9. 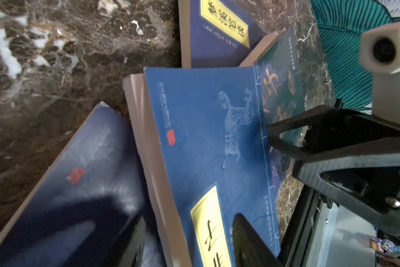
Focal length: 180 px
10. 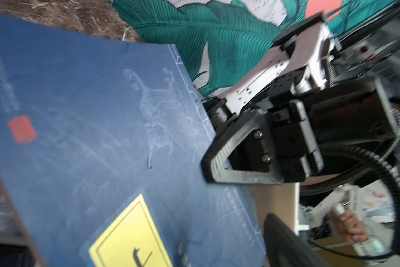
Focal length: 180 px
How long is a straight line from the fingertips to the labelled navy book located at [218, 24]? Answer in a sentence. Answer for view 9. Distance is 18.1 cm.
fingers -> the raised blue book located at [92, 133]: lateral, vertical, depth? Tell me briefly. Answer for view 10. 4.3 cm left, 4.6 cm up and 1.2 cm forward, gripper frame.
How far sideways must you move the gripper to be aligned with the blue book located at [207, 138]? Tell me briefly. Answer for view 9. Best guess: 1.5 cm right.
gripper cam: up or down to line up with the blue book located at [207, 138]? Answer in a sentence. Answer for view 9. Head up to aim at the blue book located at [207, 138].
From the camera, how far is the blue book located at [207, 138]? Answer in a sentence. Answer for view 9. It's 11.7 cm away.
